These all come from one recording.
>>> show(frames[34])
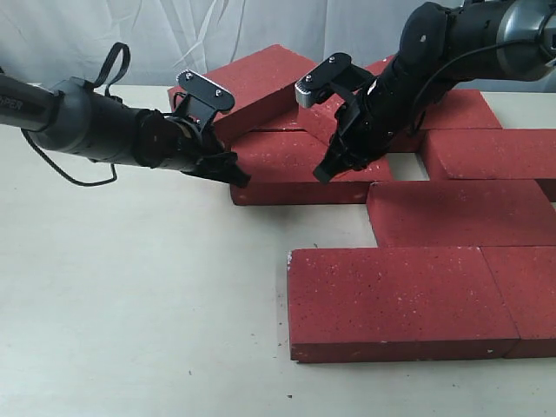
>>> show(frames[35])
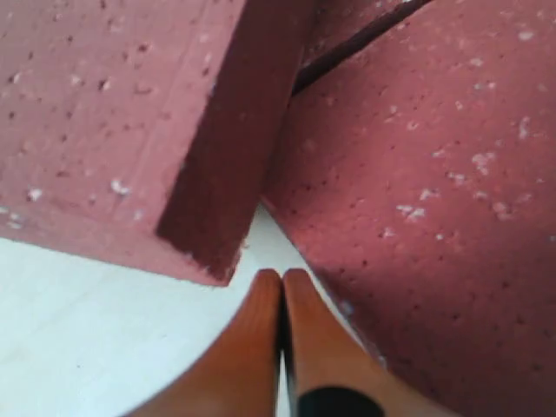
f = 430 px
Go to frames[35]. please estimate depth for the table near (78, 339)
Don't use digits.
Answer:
Eighteen centimetres.
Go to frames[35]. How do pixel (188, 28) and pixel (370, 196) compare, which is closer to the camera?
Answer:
Pixel (188, 28).
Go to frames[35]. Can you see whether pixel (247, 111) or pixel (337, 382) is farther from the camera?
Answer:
Pixel (247, 111).
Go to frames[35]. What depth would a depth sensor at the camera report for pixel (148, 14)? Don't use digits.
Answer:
Eleven centimetres.
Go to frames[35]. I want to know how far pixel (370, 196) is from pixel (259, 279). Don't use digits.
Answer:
Four centimetres.
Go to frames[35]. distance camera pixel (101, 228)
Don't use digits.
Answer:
Nine centimetres.
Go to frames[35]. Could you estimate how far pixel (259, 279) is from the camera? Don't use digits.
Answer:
Eleven centimetres.
